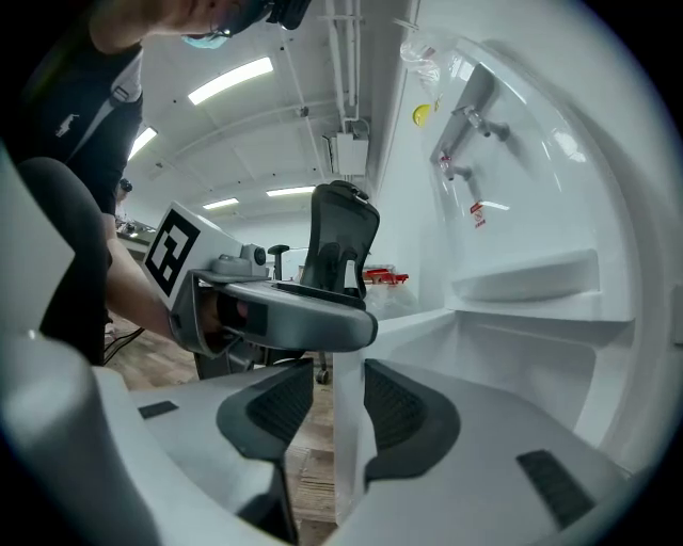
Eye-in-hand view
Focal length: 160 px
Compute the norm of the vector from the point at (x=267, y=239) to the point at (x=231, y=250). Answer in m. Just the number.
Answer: 5.19
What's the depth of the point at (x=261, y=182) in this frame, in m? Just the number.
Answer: 3.71
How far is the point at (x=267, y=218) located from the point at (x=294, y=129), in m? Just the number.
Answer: 2.99
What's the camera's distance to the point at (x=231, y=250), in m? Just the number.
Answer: 0.12
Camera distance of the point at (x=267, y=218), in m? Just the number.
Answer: 4.76
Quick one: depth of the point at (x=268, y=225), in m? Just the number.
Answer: 4.73
